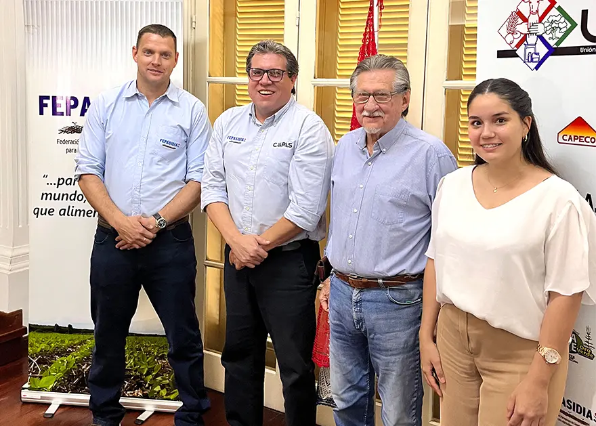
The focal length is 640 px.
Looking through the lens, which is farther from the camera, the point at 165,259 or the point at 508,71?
the point at 165,259

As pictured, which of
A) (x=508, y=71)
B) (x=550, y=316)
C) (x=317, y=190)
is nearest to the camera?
(x=550, y=316)

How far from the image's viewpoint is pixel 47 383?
3160 millimetres

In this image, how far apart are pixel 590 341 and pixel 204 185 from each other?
1516 mm

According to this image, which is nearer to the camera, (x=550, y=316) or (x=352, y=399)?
(x=550, y=316)

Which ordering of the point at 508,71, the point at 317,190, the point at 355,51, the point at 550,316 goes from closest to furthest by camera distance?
the point at 550,316 → the point at 508,71 → the point at 317,190 → the point at 355,51

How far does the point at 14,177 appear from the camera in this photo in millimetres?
3678

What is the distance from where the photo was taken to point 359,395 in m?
2.23

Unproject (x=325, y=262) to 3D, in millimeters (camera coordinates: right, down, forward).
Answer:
(103, 185, 2385)

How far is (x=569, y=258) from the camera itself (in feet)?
5.22

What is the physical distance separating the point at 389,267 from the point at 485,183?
0.44 meters

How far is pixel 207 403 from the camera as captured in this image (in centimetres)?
296

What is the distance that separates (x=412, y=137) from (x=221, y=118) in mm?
855

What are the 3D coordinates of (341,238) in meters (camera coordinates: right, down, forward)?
(0.14, 0.08, 2.14)

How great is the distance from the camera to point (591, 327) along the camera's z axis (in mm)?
1795

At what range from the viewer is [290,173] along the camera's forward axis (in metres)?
2.39

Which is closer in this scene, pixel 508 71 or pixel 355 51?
pixel 508 71

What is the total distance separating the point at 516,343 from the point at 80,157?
6.50ft

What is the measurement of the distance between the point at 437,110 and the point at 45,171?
6.09 ft

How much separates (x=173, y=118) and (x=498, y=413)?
71.5 inches

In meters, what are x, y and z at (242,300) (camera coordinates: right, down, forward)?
(-0.22, 0.34, 2.52)

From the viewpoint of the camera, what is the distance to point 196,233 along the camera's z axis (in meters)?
3.36

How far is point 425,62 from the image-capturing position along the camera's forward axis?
8.36ft
